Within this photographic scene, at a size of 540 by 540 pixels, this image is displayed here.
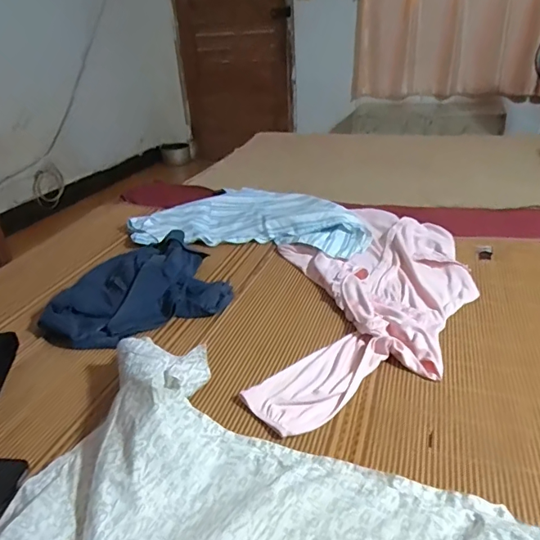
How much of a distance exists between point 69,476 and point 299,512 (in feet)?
0.888

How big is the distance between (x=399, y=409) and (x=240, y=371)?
9.93 inches

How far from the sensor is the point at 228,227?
1.210 meters

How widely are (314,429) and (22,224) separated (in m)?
2.241

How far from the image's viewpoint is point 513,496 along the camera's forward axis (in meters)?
0.544

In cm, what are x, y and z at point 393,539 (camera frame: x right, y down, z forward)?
(12.5, 27.3, 47.4)

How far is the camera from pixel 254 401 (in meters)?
0.671

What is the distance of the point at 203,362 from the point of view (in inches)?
27.73

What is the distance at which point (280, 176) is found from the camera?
1941mm

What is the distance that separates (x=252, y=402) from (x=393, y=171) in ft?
4.587

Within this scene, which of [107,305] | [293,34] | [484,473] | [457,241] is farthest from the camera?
[293,34]

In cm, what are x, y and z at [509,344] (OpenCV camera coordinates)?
(41.0, 12.8, 80.2)

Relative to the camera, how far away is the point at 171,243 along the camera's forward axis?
40.02 inches

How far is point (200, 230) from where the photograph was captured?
3.895 feet

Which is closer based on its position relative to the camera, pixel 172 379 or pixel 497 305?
pixel 172 379

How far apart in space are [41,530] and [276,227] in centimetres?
83.1

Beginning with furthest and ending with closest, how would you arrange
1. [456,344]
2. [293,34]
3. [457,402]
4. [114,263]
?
[293,34]
[114,263]
[456,344]
[457,402]

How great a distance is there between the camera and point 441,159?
1.771 metres

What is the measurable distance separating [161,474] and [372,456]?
259 millimetres

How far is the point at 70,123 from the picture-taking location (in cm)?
246.9

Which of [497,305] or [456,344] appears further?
[497,305]

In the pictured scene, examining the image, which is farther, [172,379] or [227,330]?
[227,330]

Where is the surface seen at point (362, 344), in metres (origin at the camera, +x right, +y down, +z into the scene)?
(0.156, 0.124, 0.786)
